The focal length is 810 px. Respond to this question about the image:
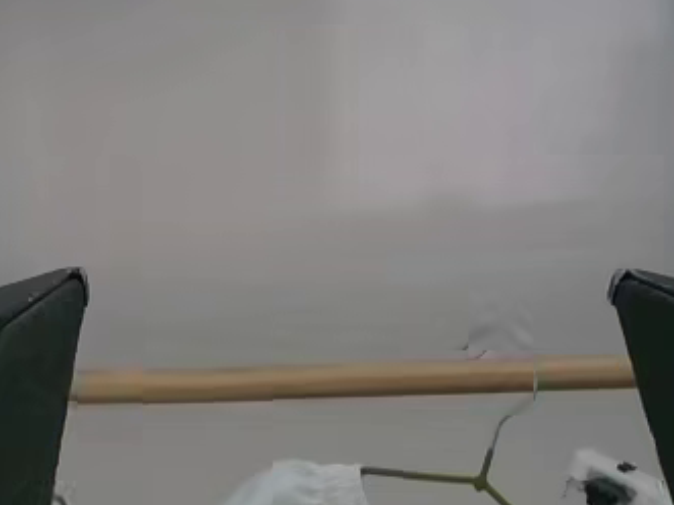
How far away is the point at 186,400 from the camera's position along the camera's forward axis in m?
0.637

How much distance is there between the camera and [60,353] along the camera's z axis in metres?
0.091

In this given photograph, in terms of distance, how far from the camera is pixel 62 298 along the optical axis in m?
0.091

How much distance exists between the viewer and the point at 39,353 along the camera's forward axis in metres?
0.084
